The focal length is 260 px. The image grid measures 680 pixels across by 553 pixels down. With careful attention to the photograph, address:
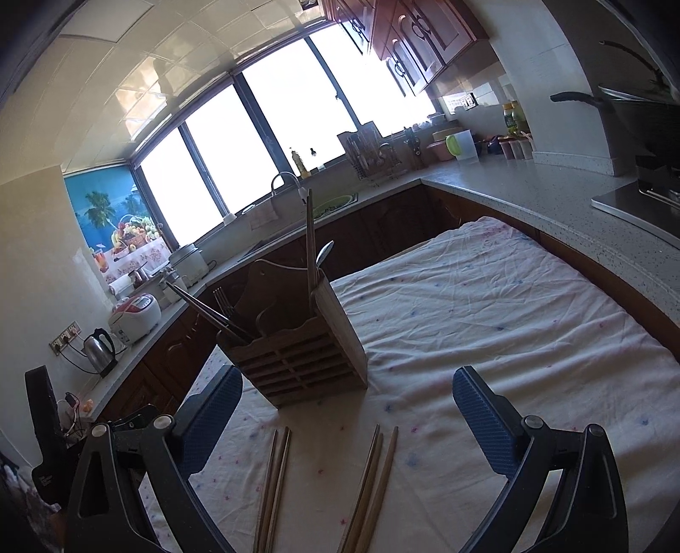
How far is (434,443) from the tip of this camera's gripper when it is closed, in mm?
150

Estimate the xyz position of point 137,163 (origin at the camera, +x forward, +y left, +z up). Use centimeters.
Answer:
(172.3, 204.5, 126.3)

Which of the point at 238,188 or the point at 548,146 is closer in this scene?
the point at 548,146

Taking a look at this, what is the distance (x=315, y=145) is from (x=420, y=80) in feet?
3.208

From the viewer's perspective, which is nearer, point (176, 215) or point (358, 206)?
point (358, 206)

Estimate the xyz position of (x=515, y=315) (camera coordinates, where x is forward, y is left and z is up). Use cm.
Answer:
(28.0, -21.4, -2.9)

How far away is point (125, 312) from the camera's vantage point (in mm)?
976

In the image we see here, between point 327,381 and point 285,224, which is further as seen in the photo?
point 285,224

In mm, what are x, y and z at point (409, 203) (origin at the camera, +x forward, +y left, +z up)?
(1248, -321, 445)

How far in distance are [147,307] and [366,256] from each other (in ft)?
4.006

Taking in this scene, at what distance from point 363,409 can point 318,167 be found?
70.66 inches

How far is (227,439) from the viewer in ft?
1.033

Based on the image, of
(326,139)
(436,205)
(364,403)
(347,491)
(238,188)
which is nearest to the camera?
(347,491)

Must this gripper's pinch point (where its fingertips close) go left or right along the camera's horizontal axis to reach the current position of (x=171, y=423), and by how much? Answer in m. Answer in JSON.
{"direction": "left", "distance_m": 0.056}

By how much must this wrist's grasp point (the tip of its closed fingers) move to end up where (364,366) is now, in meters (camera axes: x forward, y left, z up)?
(0.201, -0.024, -0.060)

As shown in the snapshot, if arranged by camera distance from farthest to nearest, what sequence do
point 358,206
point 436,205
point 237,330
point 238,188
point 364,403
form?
point 238,188, point 358,206, point 436,205, point 237,330, point 364,403

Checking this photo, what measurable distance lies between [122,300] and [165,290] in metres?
0.355

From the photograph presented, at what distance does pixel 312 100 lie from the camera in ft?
5.273

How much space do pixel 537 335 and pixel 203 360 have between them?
1487 millimetres

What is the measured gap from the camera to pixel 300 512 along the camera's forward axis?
7.30 inches

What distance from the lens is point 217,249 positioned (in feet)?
6.538

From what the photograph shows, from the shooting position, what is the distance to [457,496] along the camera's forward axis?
14.7cm

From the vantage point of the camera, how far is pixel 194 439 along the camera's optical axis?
0.064m

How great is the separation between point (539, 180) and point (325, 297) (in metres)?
0.614

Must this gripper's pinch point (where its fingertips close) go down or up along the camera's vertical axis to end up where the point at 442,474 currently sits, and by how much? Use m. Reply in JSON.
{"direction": "down", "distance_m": 0.118}

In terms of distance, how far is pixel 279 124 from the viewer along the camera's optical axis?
1700 mm

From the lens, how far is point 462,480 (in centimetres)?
15.7
